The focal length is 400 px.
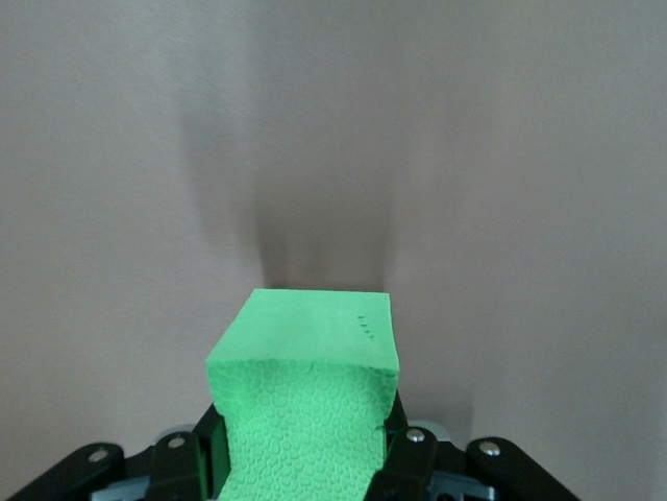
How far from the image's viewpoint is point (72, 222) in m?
0.187

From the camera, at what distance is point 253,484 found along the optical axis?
126 mm

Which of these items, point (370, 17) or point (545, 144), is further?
point (545, 144)

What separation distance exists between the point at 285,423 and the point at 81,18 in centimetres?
18.2

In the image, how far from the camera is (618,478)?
0.257 m

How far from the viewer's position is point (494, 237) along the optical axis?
0.209m

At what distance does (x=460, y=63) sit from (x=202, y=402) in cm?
21.4

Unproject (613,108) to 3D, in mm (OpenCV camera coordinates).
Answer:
(139, -72, 200)

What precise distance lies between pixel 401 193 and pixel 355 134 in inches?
1.44

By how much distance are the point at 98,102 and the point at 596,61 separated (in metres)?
0.233

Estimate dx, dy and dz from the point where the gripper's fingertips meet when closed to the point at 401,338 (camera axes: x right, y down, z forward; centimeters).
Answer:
(4.6, -1.3, 5.4)

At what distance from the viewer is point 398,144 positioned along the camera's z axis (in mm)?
194

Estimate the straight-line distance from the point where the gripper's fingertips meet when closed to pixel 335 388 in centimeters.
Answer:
4.7

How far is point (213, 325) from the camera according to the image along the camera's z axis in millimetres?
206

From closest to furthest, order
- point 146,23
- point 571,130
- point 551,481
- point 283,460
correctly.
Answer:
point 551,481, point 283,460, point 146,23, point 571,130

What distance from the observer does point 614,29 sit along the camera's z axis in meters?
0.191

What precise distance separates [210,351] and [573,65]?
0.754ft

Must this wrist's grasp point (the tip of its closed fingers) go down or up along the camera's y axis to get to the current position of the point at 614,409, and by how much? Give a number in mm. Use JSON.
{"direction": "down", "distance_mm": 36}

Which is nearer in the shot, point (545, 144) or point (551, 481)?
point (551, 481)

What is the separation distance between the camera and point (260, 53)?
17.8 centimetres

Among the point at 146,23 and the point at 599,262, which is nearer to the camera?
the point at 146,23

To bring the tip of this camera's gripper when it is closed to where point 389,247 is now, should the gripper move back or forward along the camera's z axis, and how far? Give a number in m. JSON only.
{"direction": "forward", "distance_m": 0.041}

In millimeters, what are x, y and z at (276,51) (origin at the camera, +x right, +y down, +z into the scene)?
(-26, -89, 178)

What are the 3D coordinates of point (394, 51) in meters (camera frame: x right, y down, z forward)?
(0.027, -0.092, 0.183)

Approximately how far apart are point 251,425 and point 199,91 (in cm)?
14.1

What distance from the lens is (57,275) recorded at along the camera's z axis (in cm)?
19.2

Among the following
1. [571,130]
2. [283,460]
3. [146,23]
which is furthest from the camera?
[571,130]
